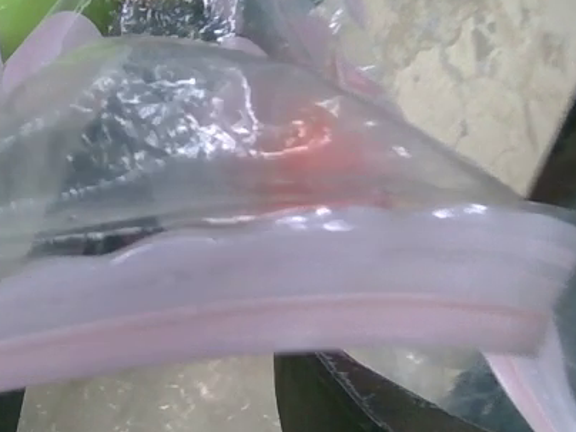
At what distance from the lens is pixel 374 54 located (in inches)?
12.61

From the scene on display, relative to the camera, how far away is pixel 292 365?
0.12 metres

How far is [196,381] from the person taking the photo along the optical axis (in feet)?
0.71

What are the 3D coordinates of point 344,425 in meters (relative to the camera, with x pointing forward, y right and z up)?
(0.087, 0.007, -0.029)

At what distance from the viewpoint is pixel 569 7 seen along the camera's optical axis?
439mm

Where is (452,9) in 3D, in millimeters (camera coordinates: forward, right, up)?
(368, 90, 116)

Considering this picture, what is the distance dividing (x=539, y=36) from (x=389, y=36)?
128mm

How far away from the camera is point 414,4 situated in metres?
0.35

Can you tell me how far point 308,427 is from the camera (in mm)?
108

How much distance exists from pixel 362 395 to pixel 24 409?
13.1 cm

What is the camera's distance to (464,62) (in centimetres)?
35.9

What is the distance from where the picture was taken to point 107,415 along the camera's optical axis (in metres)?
0.20

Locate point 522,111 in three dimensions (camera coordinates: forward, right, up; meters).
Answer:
(0.375, 0.129, 0.059)

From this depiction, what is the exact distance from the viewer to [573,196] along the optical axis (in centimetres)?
9.3

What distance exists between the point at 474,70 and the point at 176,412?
25.4 centimetres

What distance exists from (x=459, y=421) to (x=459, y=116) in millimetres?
274
